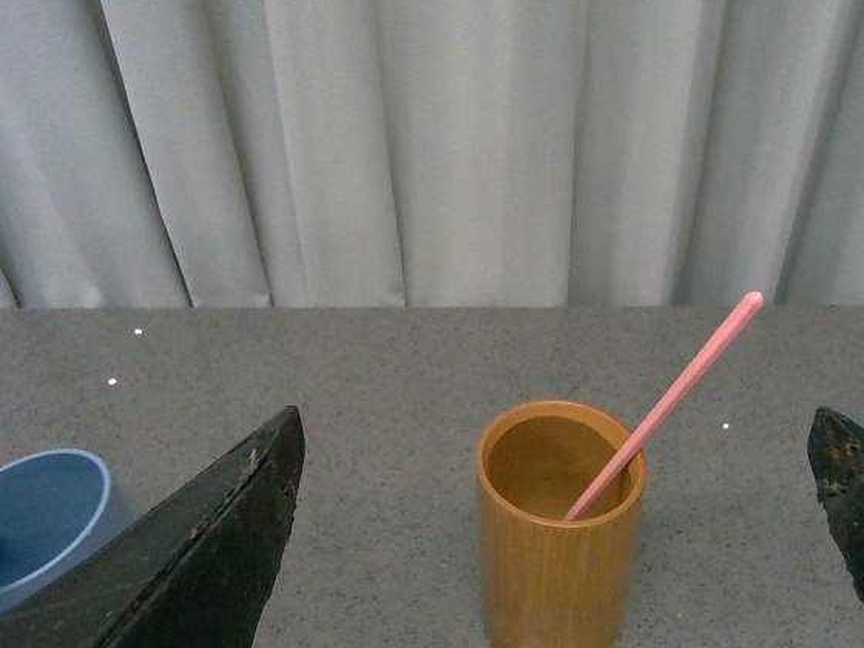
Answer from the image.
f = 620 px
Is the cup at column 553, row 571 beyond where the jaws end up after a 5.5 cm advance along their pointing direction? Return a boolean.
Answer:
True
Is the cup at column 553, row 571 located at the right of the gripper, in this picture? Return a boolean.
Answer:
True
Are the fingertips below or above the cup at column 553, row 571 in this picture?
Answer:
Above
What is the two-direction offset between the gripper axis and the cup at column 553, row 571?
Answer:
Right 1.9 cm, down 18.7 cm
